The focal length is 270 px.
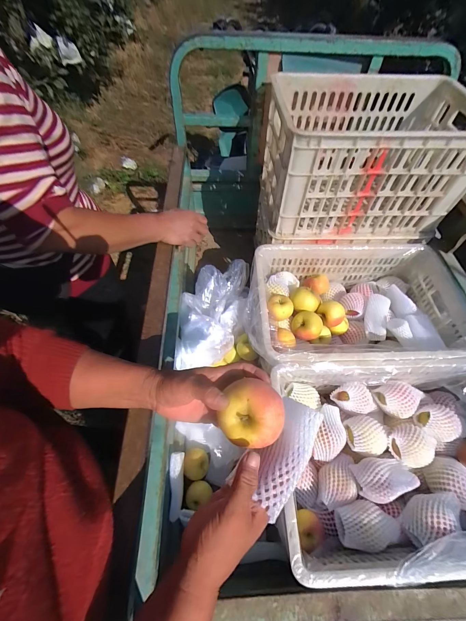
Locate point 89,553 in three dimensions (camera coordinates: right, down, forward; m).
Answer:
(-0.138, 0.234, 0.263)

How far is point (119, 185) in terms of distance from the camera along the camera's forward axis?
2114mm

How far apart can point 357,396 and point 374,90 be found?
826mm

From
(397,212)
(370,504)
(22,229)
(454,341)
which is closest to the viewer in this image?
(22,229)

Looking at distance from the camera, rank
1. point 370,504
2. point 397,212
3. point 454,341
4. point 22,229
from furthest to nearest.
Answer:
point 397,212
point 454,341
point 370,504
point 22,229

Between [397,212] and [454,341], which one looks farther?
[397,212]

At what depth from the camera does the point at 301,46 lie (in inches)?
27.61

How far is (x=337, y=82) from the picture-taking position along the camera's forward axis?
2.454 ft

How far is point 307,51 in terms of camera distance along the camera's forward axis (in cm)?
71.6

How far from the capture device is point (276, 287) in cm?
74.5

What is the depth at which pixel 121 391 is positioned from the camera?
35.2 centimetres

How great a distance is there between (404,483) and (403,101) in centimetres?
99.0

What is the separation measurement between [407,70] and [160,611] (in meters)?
1.176

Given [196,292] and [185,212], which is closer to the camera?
[185,212]

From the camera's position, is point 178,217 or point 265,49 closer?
point 178,217

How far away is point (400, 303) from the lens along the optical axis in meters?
0.793

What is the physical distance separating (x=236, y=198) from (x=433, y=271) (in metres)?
0.726

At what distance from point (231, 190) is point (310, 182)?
1.596 ft

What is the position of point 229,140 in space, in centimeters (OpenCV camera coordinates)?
(-2.0, -102.9, 165.9)

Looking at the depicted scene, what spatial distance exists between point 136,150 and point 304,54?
213.0 centimetres

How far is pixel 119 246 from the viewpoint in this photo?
0.532 metres

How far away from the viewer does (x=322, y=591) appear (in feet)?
1.360

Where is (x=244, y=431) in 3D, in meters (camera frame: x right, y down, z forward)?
(0.012, 0.133, 0.298)
